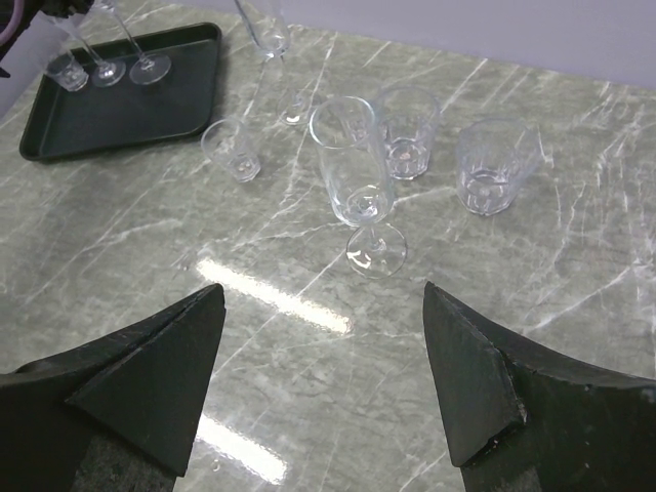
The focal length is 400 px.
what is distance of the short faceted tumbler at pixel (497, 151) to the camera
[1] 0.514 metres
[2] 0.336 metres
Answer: 1
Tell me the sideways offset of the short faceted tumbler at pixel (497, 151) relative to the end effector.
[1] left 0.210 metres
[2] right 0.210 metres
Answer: 2
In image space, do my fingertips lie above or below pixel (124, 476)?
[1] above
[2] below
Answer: 1
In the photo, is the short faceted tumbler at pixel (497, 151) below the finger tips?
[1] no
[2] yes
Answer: 1
